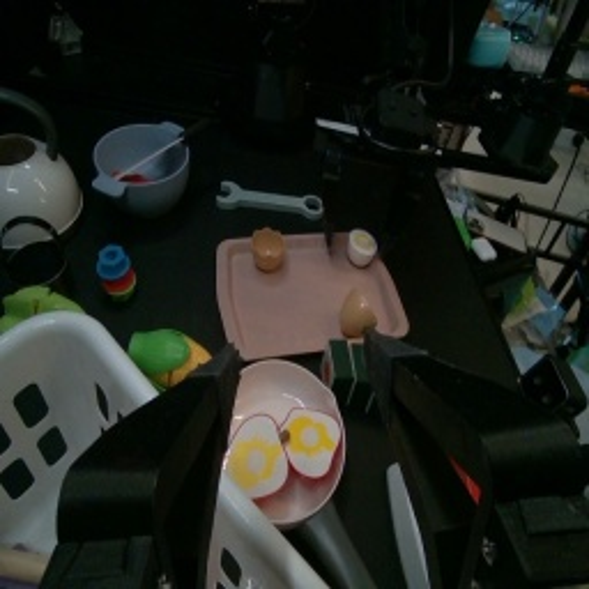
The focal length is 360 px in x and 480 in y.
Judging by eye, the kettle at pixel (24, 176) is 413 mm from the camera.
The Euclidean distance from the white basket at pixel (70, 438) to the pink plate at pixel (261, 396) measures 158 mm.
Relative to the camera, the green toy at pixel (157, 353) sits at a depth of 326 mm.
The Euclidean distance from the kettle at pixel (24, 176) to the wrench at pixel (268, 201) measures 300 mm.
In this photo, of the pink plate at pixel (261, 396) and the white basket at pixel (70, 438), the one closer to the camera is the white basket.
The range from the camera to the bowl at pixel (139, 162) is 516 mm.
